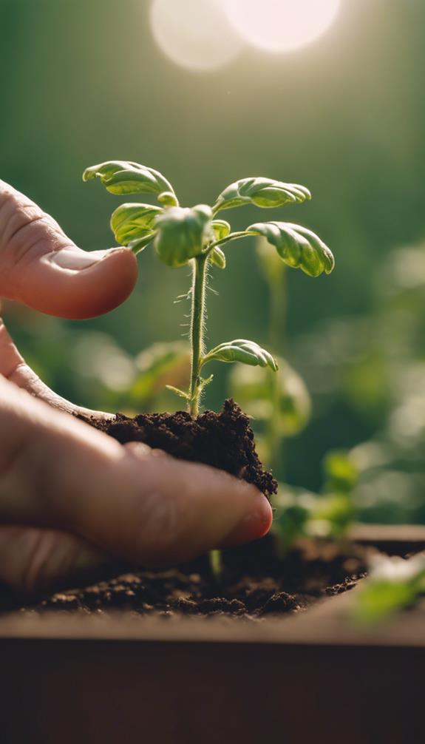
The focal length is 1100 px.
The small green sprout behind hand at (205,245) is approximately 7.4 cm in width.
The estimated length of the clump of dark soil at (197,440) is 5.5 cm.
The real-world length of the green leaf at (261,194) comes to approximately 2.6 cm.
